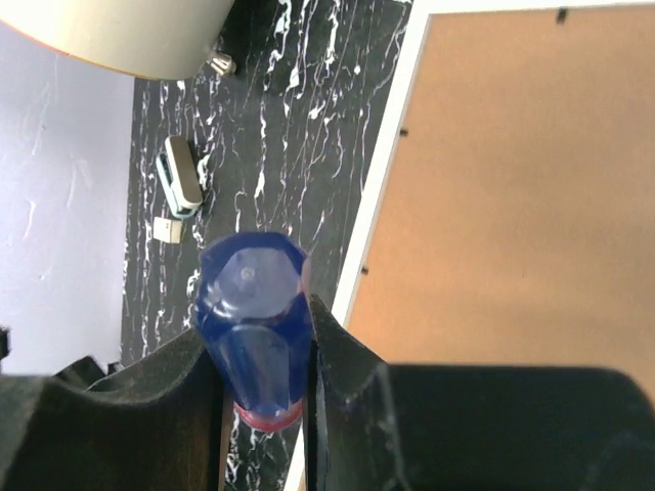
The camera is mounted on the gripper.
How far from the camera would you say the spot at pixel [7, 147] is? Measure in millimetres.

~624 millimetres.

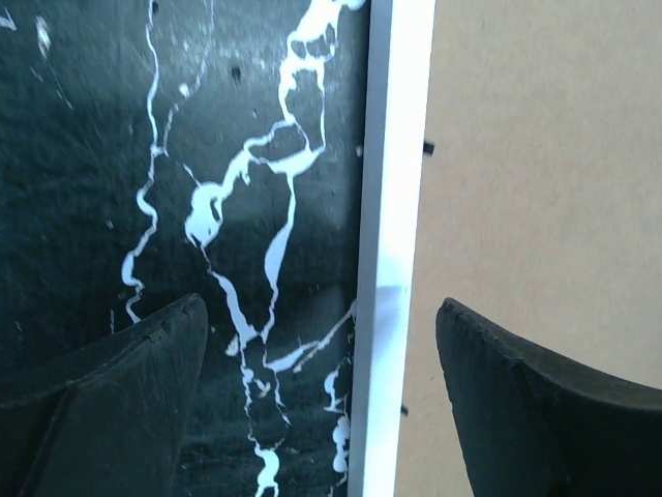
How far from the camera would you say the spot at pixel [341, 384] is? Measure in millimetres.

~185 millimetres.

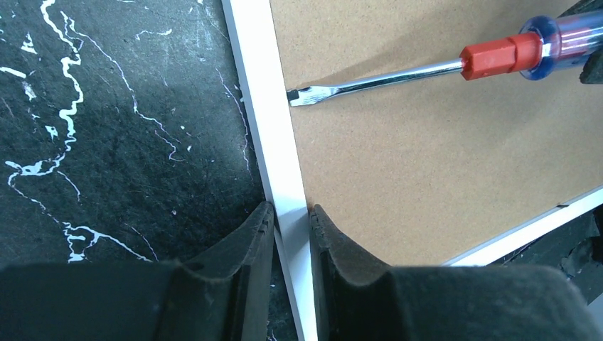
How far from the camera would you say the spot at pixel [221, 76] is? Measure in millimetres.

~131 millimetres.

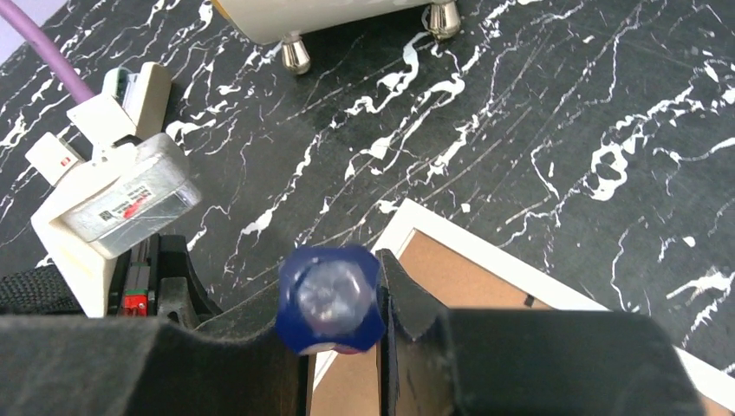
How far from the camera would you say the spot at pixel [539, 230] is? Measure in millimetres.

~249 millimetres.

